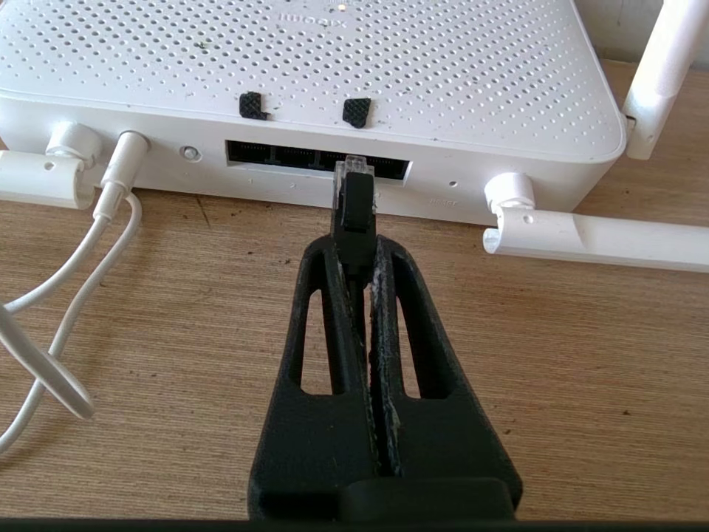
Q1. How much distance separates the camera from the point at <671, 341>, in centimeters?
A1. 15.7cm

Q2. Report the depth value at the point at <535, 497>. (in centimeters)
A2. 12.6cm

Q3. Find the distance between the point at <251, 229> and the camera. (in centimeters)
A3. 15.4cm

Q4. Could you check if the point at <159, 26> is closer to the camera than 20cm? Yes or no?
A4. Yes

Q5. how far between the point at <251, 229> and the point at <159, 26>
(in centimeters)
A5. 6.8cm

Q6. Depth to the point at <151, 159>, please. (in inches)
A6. 5.6in

